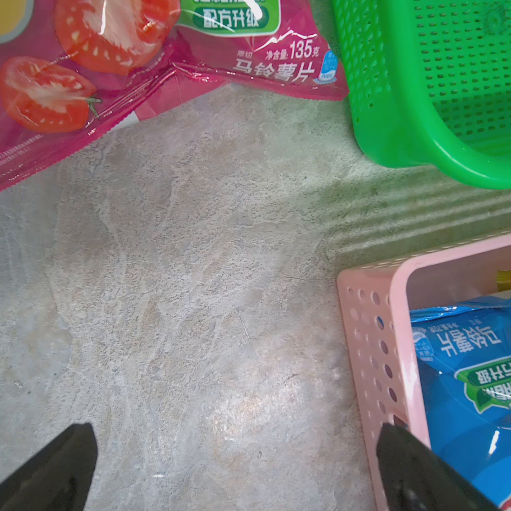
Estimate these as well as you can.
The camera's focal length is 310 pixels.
If we want the gripper closer to the magenta bag located at 89,51, do we nudge it right or left?
Left.

If the goal is to widen the gap to the magenta bag located at 89,51, should the gripper travel up or down in the image?
Down.

